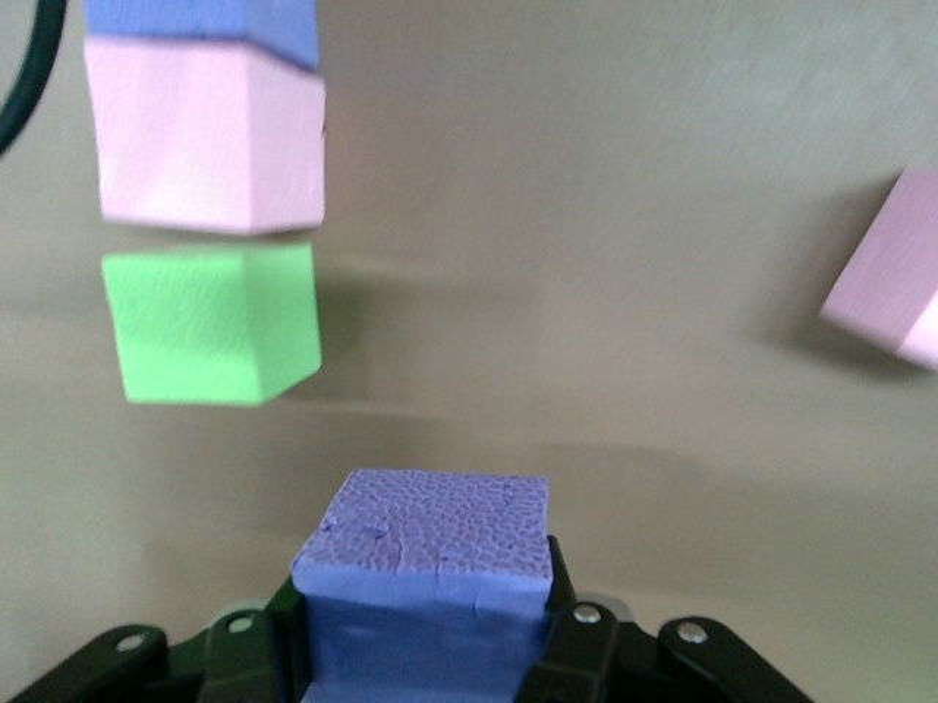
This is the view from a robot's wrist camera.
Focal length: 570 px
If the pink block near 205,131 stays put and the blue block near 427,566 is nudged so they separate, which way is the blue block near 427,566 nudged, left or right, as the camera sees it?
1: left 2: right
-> 2
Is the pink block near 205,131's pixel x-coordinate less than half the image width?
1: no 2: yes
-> 2
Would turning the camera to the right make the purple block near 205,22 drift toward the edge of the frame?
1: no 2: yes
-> 2
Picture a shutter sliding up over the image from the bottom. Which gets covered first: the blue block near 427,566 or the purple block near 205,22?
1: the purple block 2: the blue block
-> 2
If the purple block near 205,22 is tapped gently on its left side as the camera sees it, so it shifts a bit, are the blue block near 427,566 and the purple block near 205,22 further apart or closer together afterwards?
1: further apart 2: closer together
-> 2
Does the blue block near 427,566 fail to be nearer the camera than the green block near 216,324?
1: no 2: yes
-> 1
